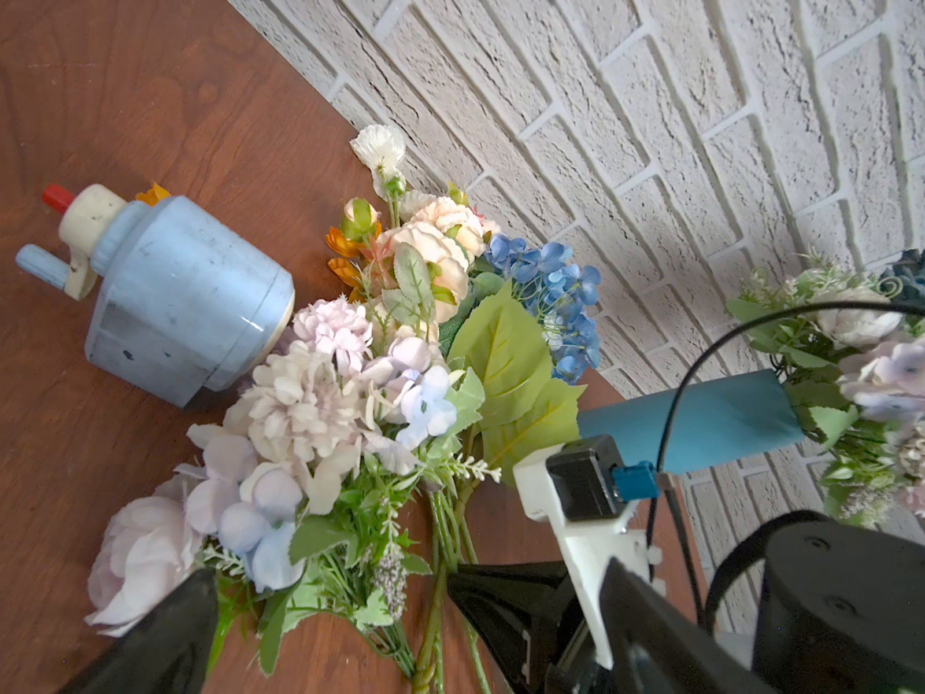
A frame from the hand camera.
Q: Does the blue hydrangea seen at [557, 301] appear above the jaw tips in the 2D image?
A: Yes.
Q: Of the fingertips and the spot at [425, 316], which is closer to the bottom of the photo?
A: The fingertips.
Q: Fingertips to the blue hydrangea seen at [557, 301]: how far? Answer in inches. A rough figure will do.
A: Approximately 15 inches.
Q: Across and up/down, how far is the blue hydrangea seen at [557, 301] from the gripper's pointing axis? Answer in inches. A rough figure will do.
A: Right by 6 inches, down by 2 inches.
